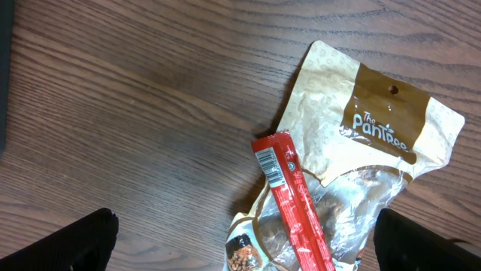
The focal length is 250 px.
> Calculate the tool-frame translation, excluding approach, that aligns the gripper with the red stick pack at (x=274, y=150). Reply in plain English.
In the gripper's own frame, pointing the fingers straight at the red stick pack at (x=274, y=150) calls for a shift of 1.1 inches to the right and 1.1 inches down.
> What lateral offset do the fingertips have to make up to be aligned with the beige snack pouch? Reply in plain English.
Close to 4.2 inches to the right.
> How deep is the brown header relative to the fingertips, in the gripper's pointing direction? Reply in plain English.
4.4 inches ahead.
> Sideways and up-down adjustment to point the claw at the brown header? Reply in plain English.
Correction is 4.5 inches to the right and 0.2 inches up.
